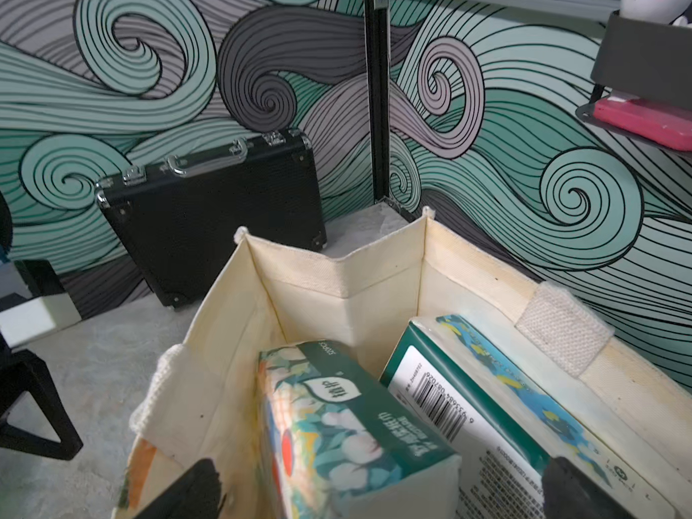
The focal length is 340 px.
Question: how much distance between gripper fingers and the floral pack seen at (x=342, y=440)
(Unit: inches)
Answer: 2.0 in

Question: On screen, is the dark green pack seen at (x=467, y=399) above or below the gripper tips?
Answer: above

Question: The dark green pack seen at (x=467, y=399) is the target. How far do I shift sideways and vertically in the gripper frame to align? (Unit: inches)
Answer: 1.8 in to the right; 1.5 in down

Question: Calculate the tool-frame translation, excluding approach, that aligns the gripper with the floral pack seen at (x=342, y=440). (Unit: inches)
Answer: 0.6 in to the left; 1.2 in down

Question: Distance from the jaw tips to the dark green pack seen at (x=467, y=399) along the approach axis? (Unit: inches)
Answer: 2.7 in

